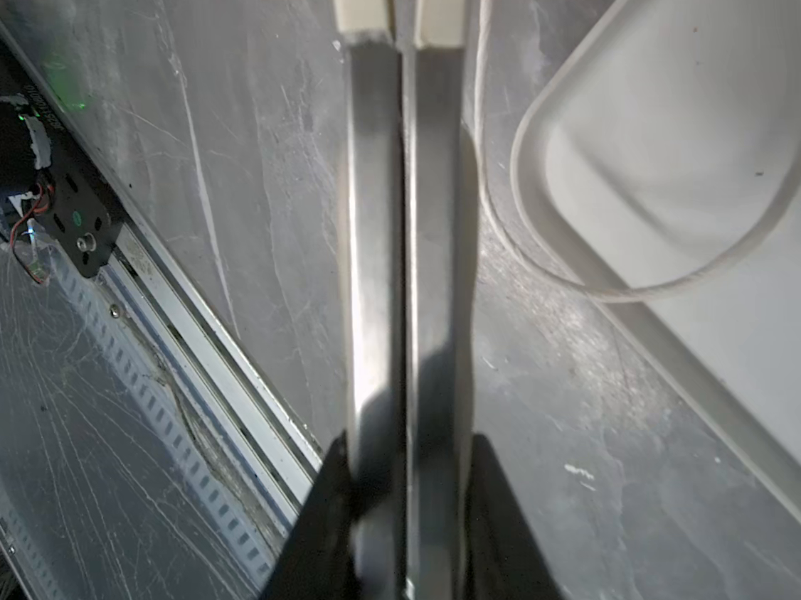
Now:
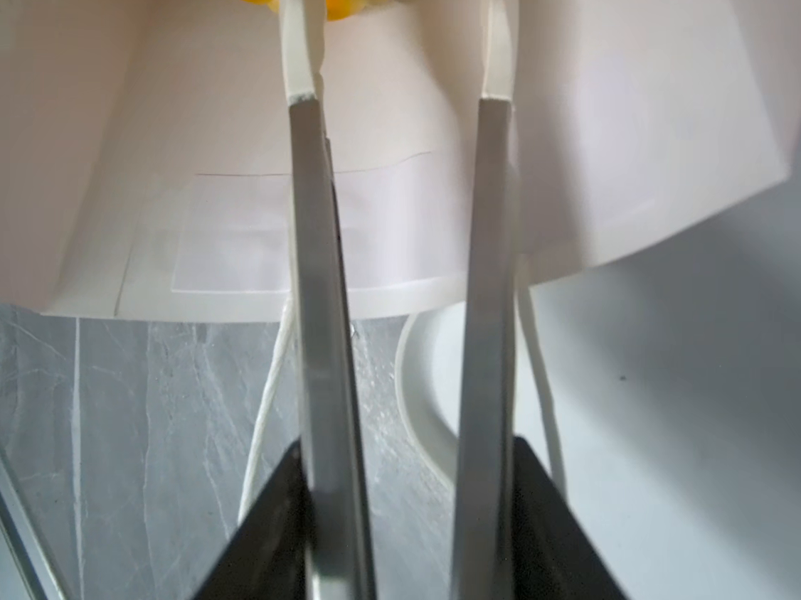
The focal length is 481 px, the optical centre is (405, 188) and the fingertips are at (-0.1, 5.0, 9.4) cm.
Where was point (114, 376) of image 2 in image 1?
[231, 159]
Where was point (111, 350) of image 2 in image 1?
[224, 136]
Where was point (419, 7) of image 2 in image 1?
out of view
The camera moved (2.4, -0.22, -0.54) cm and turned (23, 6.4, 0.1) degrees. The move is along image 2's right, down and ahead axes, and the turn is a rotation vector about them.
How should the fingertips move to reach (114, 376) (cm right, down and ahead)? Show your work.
Same point in image 1: (231, 159)
Lens distortion: small
Without the rotation = (231, 159) rotated by (-23, -6.4, -0.1) degrees = (154, 363)
Shift in x = 154 - 114 = 40 px
Pixels from centre = 154 - 405 = -251 px
Depth = (focal length * move right - pixels from centre * move ahead) / shift = (481 * 2.4 - (-251) * (-0.54)) / 40 = (1154.4 - 135.54) / 40 = 1018.86 / 40 = 25.5 cm
Right of the camera ≈ -15.6 cm
Down from the camera ≈ 9.4 cm
From the fingertips = (right, down, depth) - fingertips = (-15.6, 9.4, 25.5) - (-0.1, 5.0, 9.4) = (-15.5, 4.4, 16.1) cm
Between the fingers? no
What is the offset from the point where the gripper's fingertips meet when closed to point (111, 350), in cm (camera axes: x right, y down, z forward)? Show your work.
Same point in image 1: (224, 136)
Lens distortion: small
Without the rotation = (224, 136) rotated by (-23, -6.4, -0.1) degrees = (150, 337)
Shift in x = 150 - 111 = 39 px
Pixels from centre = 150 - 405 = -255 px
Depth = (focal length * move right - pixels from centre * move ahead) / shift = (481 * 2.4 - (-255) * (-0.54)) / 39 = (1154.4 - 137.7) / 39 = 1016.7 / 39 = 26.1 cm
Right of the camera ≈ -16.1 cm
Down from the camera ≈ 8.4 cm
From the fingertips = (right, down, depth) - fingertips = (-16.1, 8.4, 26.1) - (-0.1, 5.0, 9.4) = (-16.0, 3.4, 16.7) cm
Between the fingers? no
